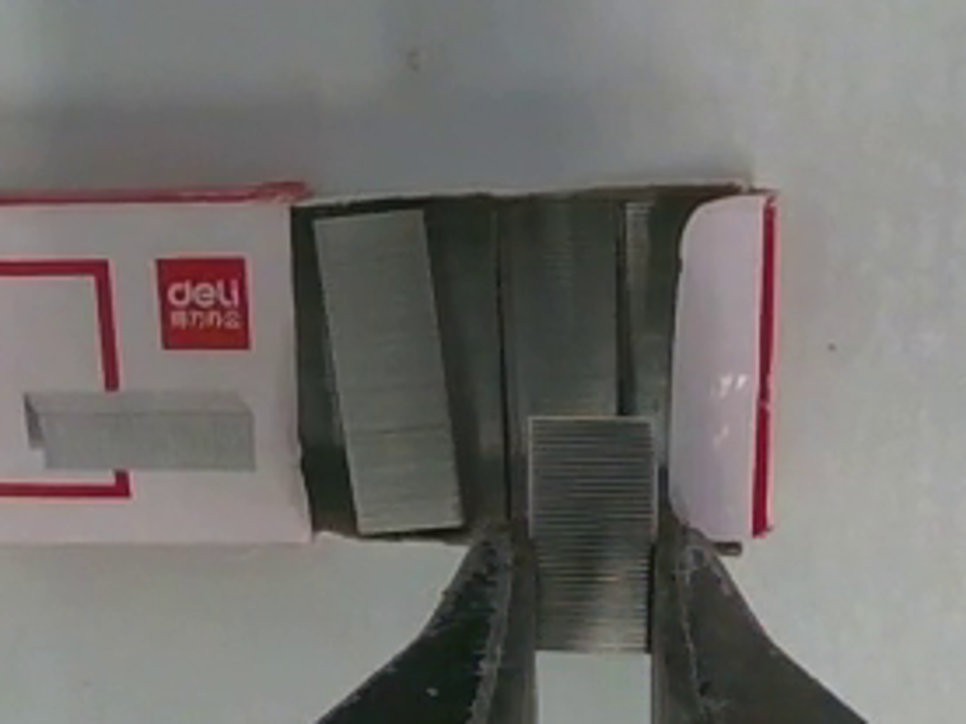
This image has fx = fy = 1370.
- teleop here, will the tiny staple fragment at 593,477 fit between the pads at 2.6 centimeters open? (yes/no)
- yes
- Let me know the depth of the tiny staple fragment at 593,477. I need it in centimeters. Tell me briefly.
- Roughly 14 centimeters.
